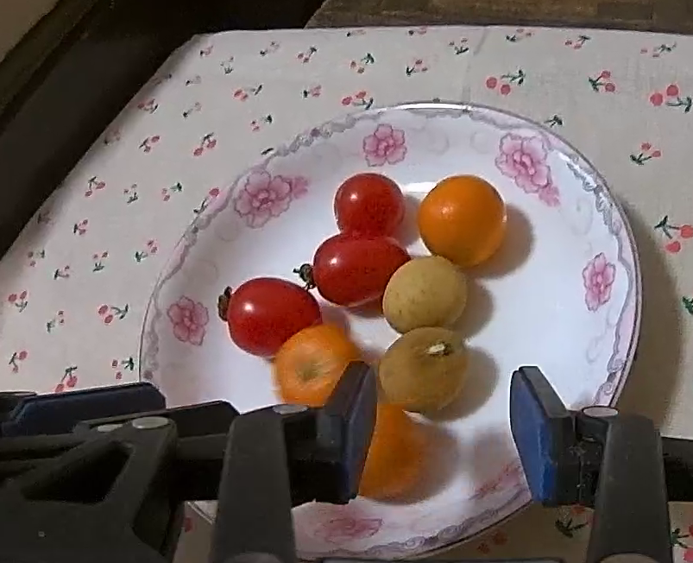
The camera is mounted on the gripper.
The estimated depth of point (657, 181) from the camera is 23.6 cm.
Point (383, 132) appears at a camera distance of 27.0 cm.
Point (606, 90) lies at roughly 26.5 cm from the camera.
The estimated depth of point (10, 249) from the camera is 36.4 cm.
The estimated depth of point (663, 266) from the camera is 21.6 cm.
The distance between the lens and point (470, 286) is 23.6 cm.
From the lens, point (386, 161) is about 27.4 cm away.
